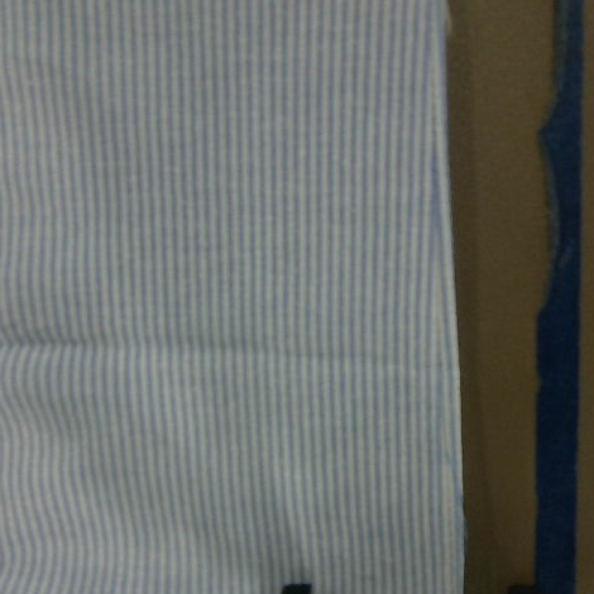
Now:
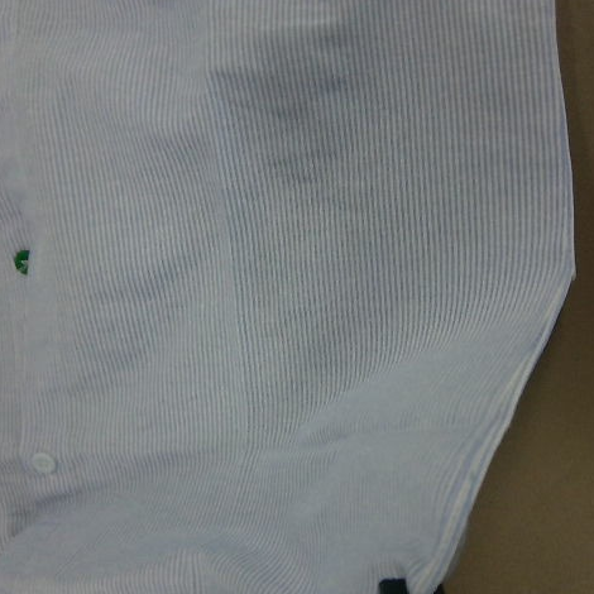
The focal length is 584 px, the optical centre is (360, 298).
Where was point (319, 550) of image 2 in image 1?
out of view
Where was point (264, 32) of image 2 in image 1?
out of view
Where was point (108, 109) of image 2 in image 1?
out of view
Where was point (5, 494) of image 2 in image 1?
out of view
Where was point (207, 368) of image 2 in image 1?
out of view
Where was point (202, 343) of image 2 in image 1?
out of view
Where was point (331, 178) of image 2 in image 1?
out of view
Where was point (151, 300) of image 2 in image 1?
out of view
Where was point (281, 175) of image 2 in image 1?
out of view
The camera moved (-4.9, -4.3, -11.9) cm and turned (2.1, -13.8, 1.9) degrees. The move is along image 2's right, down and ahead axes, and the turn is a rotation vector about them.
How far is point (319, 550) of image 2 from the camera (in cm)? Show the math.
In image 1: out of view, so can't triangulate
Estimated depth: about 20.6 cm
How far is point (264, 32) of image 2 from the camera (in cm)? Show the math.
In image 1: out of view, so can't triangulate
Estimated depth: about 22.9 cm
